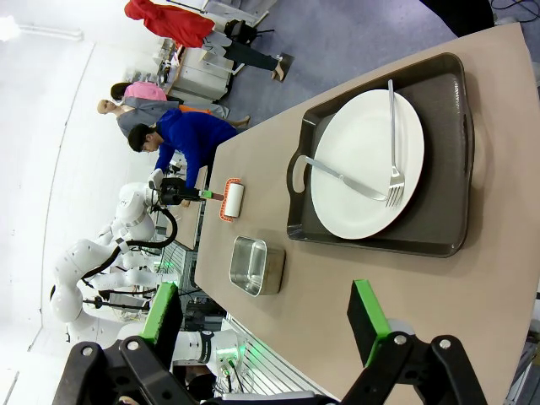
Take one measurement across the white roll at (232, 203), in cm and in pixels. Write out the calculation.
Real size ≈ 10.5 cm
Edge pixels: (230, 216), (237, 183)
Size in pixels = √((237 − 230)² + (216 − 183)²) = 34 px
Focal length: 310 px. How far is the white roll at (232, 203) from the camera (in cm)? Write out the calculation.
Depth = focal length × real size ÷ size in pixels = 310 × 10.5 ÷ 34 = 95.7 cm
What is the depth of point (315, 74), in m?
2.314
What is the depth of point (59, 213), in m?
3.840
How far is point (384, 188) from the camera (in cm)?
45.3
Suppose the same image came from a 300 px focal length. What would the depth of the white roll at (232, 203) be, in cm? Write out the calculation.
Depth = focal length × real size ÷ size in pixels = 300 × 10.5 ÷ 34 = 92.6 cm
